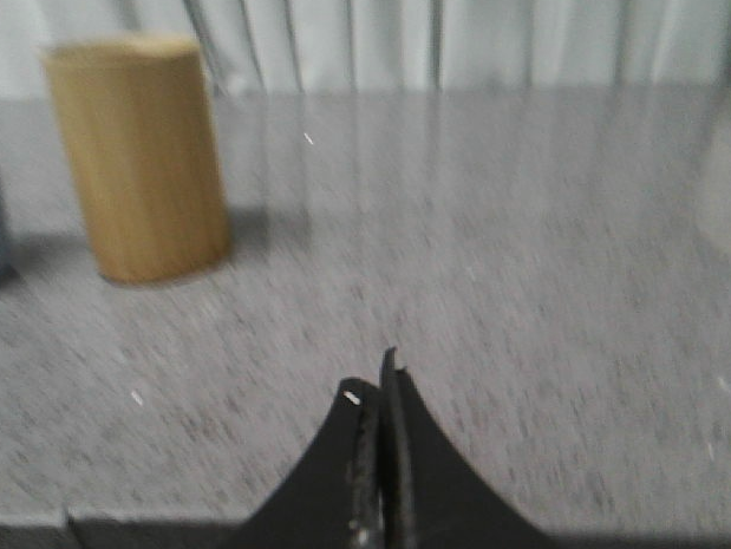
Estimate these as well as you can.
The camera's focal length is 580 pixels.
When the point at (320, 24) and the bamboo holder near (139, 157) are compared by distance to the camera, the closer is the bamboo holder near (139, 157).
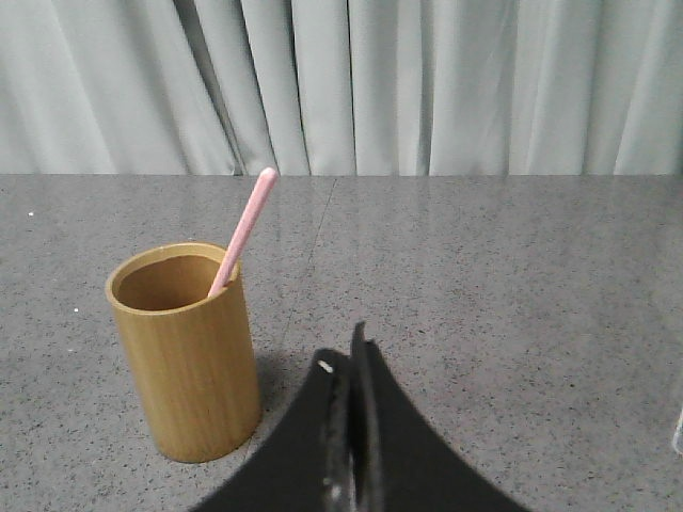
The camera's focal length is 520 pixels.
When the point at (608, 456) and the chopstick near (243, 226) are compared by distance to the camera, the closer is the chopstick near (243, 226).
